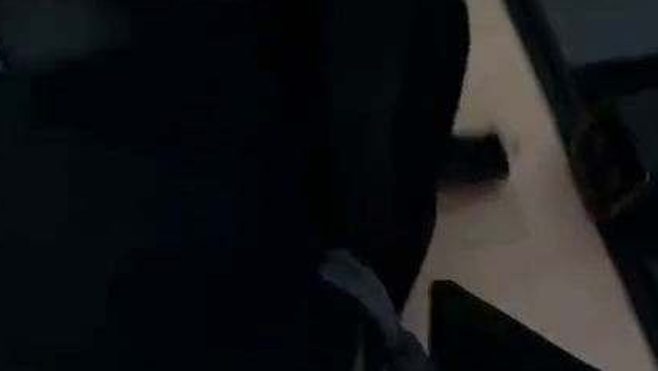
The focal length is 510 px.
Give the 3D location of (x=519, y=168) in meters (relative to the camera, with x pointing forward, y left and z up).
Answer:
(0.260, -0.098, 0.009)

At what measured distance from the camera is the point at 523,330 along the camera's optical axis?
0.249 ft

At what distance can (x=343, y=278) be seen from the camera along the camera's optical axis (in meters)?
0.100

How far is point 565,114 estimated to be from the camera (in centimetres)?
26.6

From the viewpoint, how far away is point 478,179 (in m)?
0.258

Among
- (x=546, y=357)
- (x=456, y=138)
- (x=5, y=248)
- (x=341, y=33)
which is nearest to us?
(x=546, y=357)

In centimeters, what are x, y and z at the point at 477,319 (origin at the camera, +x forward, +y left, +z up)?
(7.8, -2.3, -2.1)

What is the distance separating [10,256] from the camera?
0.209m

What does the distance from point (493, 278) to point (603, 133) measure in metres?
0.081

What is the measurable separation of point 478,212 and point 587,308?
66 mm

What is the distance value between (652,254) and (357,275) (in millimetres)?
197

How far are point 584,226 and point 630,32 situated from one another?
0.129 m

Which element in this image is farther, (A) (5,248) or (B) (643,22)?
(B) (643,22)

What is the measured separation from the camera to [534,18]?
295 millimetres

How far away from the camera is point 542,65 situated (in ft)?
0.924

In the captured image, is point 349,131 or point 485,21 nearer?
point 349,131

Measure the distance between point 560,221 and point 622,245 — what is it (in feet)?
0.096

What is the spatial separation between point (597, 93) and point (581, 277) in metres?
0.104

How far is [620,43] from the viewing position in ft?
0.948

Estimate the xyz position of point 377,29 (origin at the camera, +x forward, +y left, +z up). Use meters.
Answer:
(0.098, -0.009, 0.029)

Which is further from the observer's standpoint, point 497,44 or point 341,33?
point 497,44

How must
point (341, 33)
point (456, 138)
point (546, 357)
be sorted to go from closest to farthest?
point (546, 357) < point (341, 33) < point (456, 138)

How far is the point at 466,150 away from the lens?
0.860ft
